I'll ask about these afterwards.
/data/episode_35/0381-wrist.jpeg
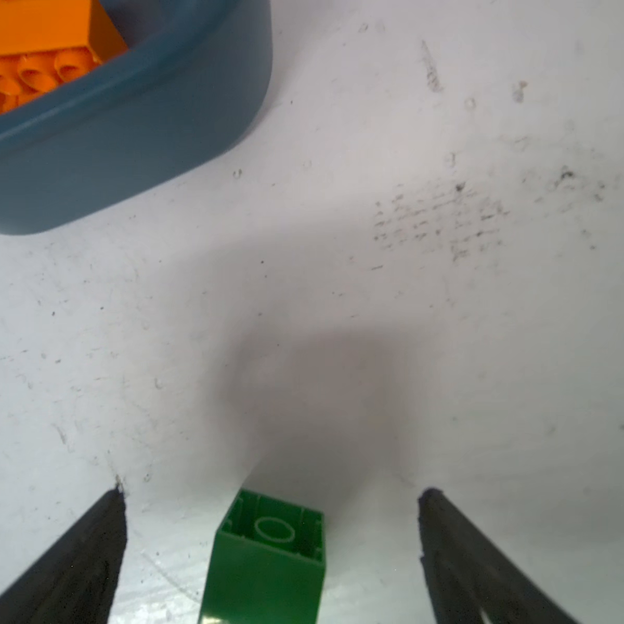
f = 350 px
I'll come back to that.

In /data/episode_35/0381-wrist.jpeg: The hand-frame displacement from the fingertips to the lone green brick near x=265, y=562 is 1 mm left, 14 mm down and 6 mm back.
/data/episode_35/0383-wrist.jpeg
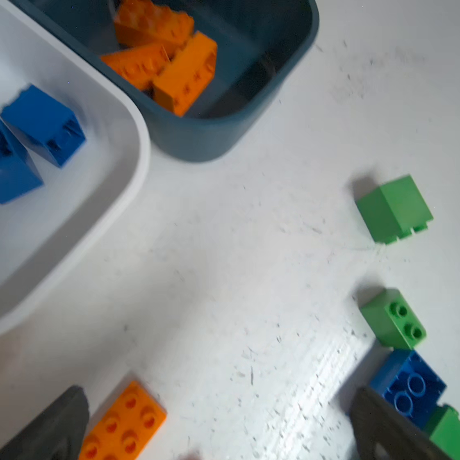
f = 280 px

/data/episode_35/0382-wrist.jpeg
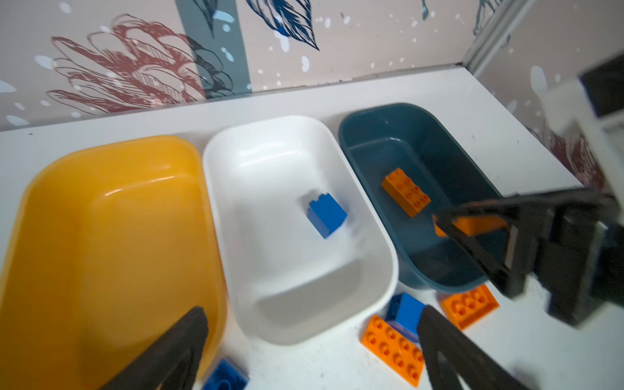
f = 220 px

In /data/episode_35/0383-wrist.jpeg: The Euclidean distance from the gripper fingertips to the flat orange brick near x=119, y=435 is 116 mm.
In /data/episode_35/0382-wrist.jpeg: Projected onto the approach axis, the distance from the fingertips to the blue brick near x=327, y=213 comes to 168 mm.
